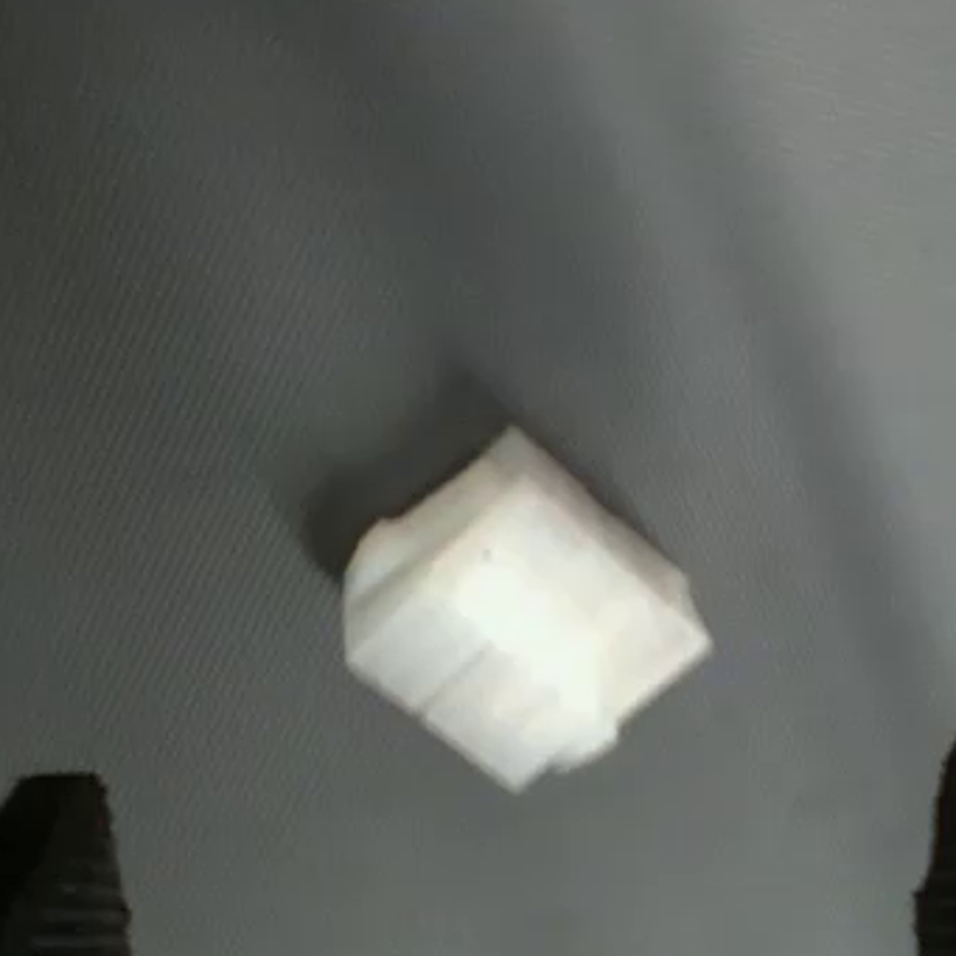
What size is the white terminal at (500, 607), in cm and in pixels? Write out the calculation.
Real span ≈ 2.8 cm
Edge pixels: (399, 519), (627, 718)
Apparent span = √((627 - 399)² + (718 - 519)²) = 303 px
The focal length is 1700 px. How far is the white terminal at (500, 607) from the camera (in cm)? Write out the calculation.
Depth = focal length × real span / apparent span = 1700 × 2.8 / 303 = 15.7 cm
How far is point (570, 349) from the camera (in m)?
0.15
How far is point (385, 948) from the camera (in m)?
0.14
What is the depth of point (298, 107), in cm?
14.1
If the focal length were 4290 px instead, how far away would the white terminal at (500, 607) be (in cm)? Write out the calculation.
Depth = focal length × real span / apparent span = 4290 × 2.8 / 303 = 39.6 cm
